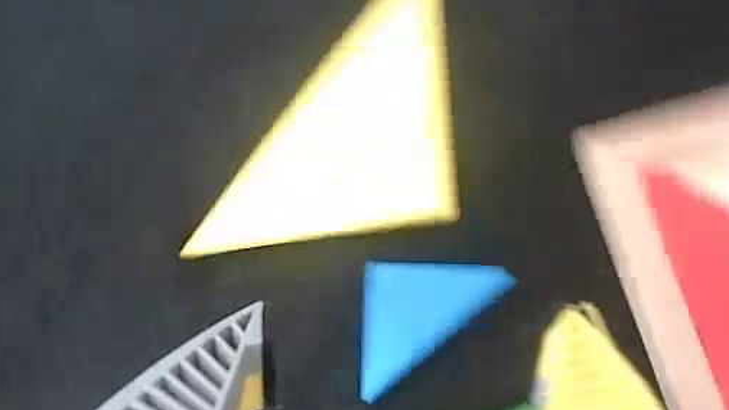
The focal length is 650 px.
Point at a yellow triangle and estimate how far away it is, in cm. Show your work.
Position in the image: (355, 158)
Edge pixels: (291, 103), (442, 221)
Size in pixels = sqrt((442 - 291)^2 + (221 - 103)^2) = 192 px
Actual size: about 5.0 cm
Depth = focal length * actual size / size in pixels = 650 * 5.0 / 192 = 16.9 cm
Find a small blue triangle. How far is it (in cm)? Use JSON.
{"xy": [416, 303], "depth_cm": 16.5}
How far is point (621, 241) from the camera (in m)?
0.157
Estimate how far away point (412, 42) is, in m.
0.169
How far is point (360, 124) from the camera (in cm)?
17.0
